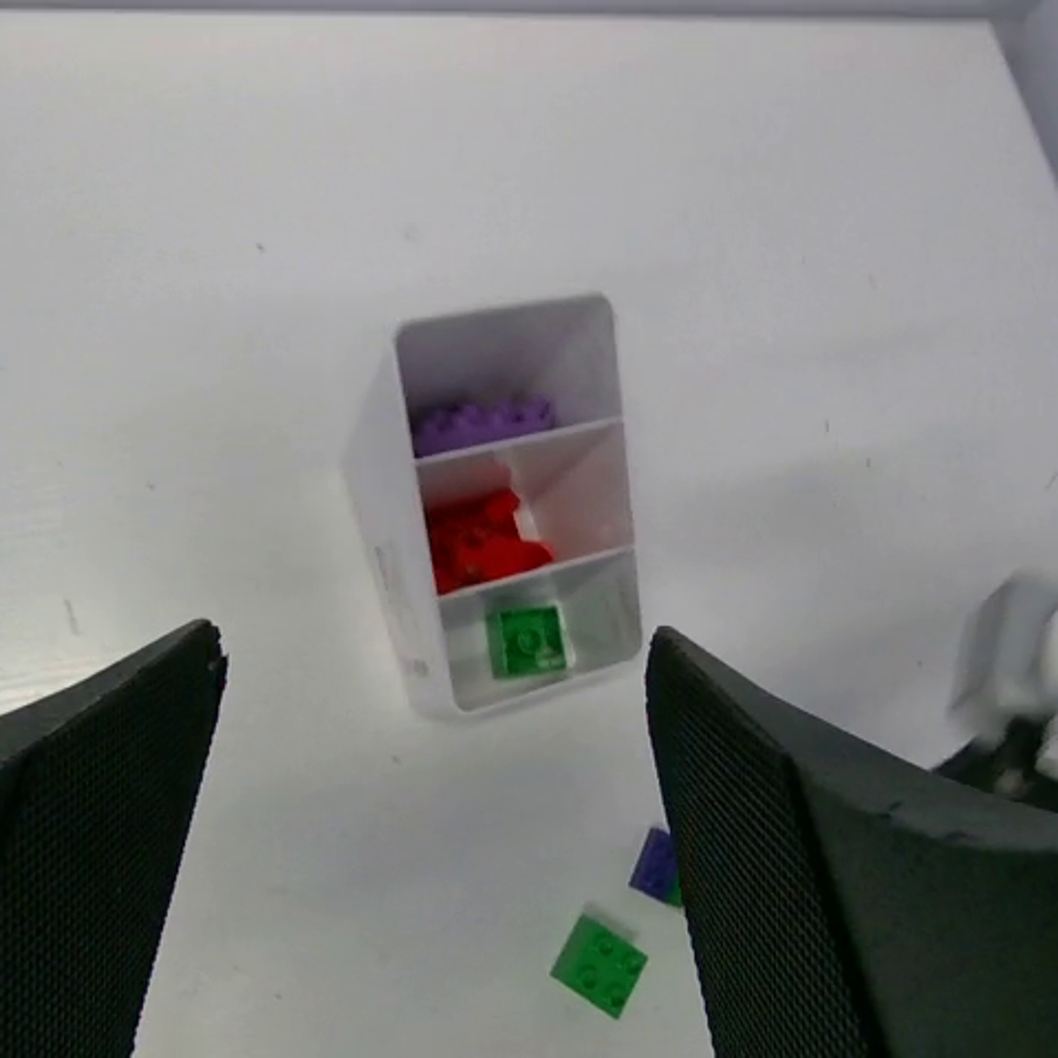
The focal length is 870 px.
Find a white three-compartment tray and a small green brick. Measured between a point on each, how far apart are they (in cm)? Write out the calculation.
White three-compartment tray: at (547, 351), depth ≈ 38.4 cm
Small green brick: at (596, 964), depth ≈ 39.5 cm
Difference across the image ≈ 28.0 cm
Depth difference = 39.5 - 38.4 = 1.1 cm
Distance = √(difference across the image² + depth difference²) = √(28.0² + 1.1²) = 28.0 cm
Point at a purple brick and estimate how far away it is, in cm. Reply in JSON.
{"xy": [655, 871], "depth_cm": 42.3}
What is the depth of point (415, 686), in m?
0.395
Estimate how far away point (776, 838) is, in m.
0.085
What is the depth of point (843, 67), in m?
0.610
